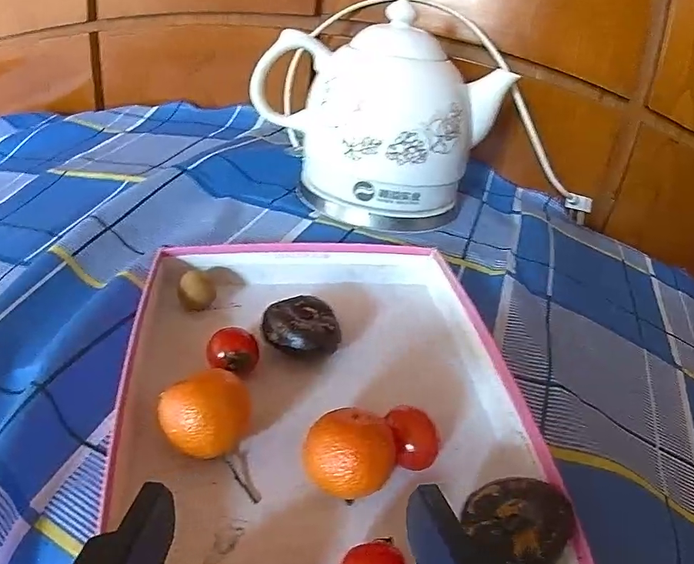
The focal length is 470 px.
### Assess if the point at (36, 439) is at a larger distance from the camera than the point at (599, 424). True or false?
false

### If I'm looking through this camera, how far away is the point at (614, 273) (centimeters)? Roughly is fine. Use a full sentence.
The camera is separated from the point at (614, 273) by 43 centimetres.

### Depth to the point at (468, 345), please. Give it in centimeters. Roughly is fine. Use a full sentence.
The z-distance from the camera to the point at (468, 345) is 27 centimetres.

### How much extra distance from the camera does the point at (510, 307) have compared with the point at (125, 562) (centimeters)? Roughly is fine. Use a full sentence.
With the point at (125, 562) set to zero depth, the point at (510, 307) sits at 26 centimetres.

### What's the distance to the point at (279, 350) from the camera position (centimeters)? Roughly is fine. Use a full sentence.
The range from the camera to the point at (279, 350) is 25 centimetres.

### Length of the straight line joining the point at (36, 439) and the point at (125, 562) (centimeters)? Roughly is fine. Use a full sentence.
A straight line from the point at (36, 439) to the point at (125, 562) would be 15 centimetres long.

